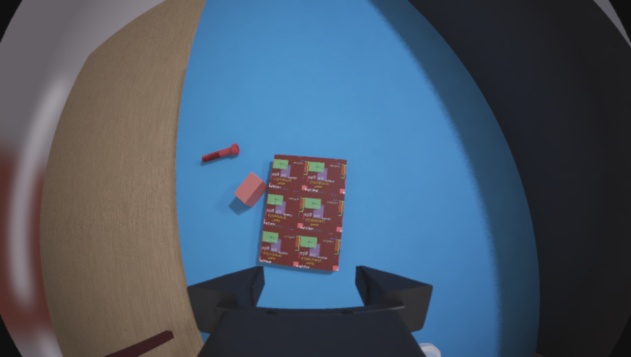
Looking at this photo, would you say the point at x=298, y=38 is nearer to the camera than the block at x=251, y=190? (Y/N) Answer: N.
From where this photo was taken, how far away is the book at x=304, y=213? Give it in inches. Answer: I'd estimate 14.7 inches.
How far does the bolt at x=222, y=153 lie from the point of view of this shot? Give it in inches. Answer: Estimated at 16.4 inches.
depth of the point at x=134, y=230
Give it in inches. Answer: Its depth is about 46.6 inches.
